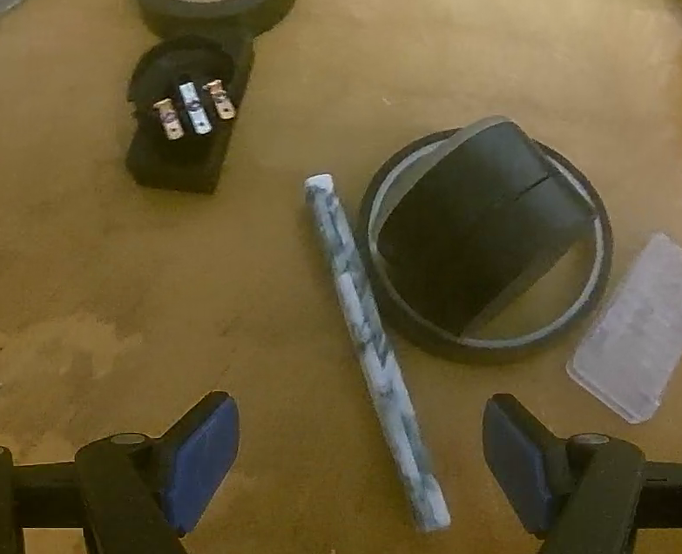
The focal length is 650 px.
Question: Pick the farther one: the black cylinder seen at (477, 224) or the marbled pen seen at (373, 350).
Answer: the marbled pen

Question: Estimate, in the real 3D scene, the distance from the marbled pen seen at (373, 350) to the black cylinder seen at (477, 224). (Unit: cm)
Answer: 5.1 centimeters

Question: Could you check if the black plug adapter seen at (185, 124) is closer to the camera than 10 centimeters?
Answer: no

Question: Give me the range from the camera to the point at (62, 341). (Unit: cm)
Answer: 20.7 centimeters

Question: what depth is the point at (670, 267) at
(Unit: cm)
Answer: 21.5 centimeters

